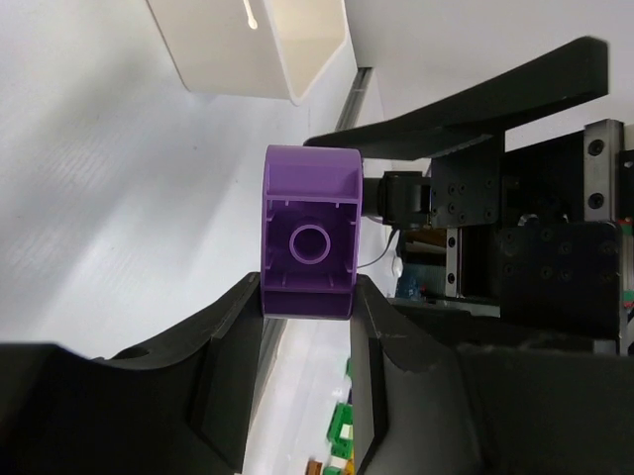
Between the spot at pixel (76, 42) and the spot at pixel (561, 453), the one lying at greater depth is the spot at pixel (76, 42).
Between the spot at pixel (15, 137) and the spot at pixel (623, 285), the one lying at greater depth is the spot at pixel (15, 137).
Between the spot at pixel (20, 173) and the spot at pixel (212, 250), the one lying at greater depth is the spot at pixel (212, 250).
